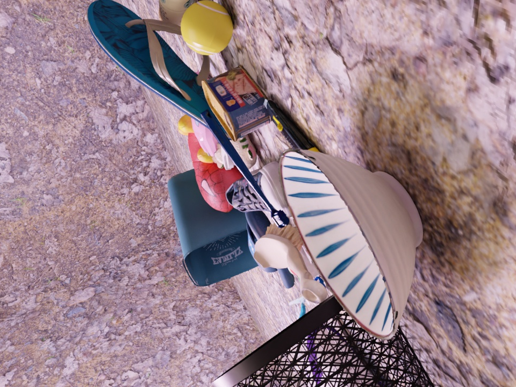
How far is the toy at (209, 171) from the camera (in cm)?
101.5
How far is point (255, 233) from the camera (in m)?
0.89
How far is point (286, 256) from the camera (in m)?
0.59
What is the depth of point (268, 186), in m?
0.74
